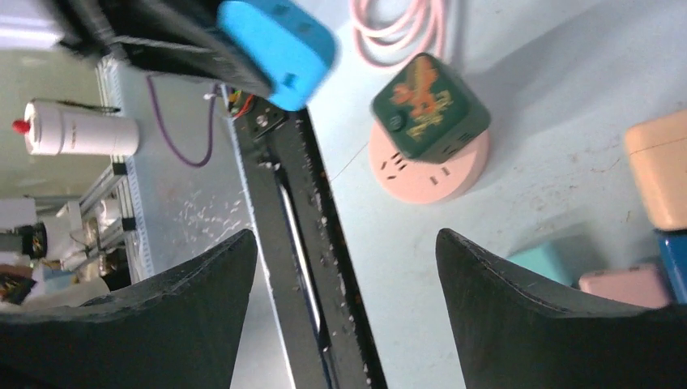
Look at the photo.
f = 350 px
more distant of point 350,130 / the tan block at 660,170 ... Point 350,130.
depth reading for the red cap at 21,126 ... 22.7 inches.
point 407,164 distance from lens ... 11.9 inches.
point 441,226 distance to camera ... 12.5 inches.
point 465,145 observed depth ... 10.5 inches.
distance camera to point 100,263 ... 36.1 inches.
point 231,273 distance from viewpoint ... 4.7 inches.
